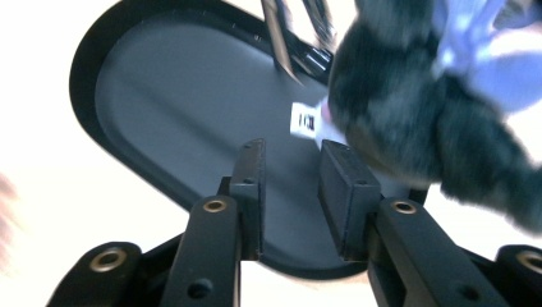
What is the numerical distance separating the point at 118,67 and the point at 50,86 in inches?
2.79

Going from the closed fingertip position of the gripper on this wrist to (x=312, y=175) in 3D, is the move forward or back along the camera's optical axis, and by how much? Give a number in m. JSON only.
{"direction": "forward", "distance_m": 0.106}

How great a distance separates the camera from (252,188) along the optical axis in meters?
0.077

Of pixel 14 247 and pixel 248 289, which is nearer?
pixel 248 289

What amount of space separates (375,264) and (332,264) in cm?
14.0

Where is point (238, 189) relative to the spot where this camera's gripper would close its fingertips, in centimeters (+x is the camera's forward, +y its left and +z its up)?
(-3.5, 1.8, -0.4)

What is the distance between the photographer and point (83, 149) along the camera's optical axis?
247 mm

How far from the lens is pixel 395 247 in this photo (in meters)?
0.062

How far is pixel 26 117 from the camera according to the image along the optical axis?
260mm

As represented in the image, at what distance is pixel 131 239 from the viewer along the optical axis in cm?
22.5

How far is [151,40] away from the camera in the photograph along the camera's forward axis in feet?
0.853

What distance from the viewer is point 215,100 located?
0.240 metres

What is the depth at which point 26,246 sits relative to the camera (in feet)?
0.767

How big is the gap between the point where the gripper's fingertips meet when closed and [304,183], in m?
0.108

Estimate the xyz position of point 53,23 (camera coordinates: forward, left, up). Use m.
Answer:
(0.280, 0.220, 0.131)

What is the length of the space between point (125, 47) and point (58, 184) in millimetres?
138

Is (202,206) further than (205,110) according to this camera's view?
No

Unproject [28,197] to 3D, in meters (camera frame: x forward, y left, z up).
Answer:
(0.243, 0.213, -0.039)

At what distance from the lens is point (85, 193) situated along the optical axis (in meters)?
0.238

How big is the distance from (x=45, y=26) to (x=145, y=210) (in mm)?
222

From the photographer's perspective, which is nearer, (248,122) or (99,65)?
(248,122)

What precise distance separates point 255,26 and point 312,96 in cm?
8.1

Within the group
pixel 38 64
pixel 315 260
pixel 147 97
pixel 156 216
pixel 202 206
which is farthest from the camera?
pixel 38 64

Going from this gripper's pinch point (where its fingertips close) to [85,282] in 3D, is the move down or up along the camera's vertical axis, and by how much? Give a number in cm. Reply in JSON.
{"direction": "down", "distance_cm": 1.8}

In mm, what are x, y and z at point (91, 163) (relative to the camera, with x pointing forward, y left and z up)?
(243, 158, -9)

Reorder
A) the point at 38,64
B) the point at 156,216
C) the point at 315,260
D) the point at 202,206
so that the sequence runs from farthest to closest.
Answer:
the point at 38,64, the point at 156,216, the point at 315,260, the point at 202,206

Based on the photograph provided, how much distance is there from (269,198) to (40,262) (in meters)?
0.199
